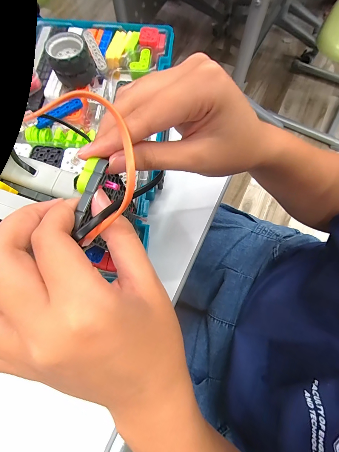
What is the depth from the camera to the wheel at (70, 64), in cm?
27.6
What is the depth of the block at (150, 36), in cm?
31.4
